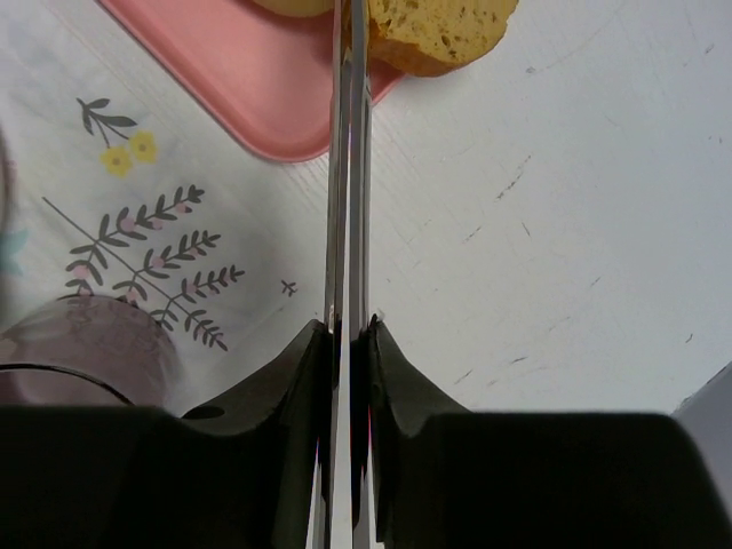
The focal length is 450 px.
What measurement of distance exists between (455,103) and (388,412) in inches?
8.82

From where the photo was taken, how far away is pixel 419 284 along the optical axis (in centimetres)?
28.7

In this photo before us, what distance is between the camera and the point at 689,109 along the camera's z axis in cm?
29.8

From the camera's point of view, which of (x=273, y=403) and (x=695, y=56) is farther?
(x=695, y=56)

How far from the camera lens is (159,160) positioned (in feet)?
0.740

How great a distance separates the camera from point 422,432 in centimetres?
4.1

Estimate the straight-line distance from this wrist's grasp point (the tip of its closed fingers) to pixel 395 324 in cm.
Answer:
14.5

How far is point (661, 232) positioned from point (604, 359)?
10.5 cm

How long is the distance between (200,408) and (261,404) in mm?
10

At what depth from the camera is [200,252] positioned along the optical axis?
0.245m

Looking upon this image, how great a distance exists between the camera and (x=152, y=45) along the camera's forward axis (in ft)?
0.673

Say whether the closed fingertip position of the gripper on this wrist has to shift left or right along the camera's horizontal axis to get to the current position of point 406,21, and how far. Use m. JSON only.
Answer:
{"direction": "right", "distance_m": 0.022}

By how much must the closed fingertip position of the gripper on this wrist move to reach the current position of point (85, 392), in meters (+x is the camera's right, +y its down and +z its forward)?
(-0.100, 0.026, 0.019)

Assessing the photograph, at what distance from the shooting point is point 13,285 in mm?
223

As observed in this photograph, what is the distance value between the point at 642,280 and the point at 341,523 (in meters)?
0.289

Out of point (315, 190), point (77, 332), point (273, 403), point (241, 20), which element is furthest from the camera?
point (315, 190)

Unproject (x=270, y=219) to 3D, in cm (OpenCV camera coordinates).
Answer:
(-5.3, -3.5, 24.9)

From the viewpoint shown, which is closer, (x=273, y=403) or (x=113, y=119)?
(x=273, y=403)

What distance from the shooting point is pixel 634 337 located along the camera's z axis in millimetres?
353

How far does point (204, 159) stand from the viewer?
0.758ft

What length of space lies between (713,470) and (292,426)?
1.559ft

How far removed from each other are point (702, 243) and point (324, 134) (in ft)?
0.991

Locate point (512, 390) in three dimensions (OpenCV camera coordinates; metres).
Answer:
(0.110, 0.082, 0.336)

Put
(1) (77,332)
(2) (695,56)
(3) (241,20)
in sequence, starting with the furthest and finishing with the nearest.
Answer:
1. (2) (695,56)
2. (3) (241,20)
3. (1) (77,332)

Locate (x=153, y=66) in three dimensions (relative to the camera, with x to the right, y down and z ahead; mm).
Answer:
(-102, -103, 212)

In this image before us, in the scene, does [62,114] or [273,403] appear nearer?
[273,403]

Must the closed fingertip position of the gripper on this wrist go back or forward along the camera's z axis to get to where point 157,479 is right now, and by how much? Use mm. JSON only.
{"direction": "back", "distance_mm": 113}
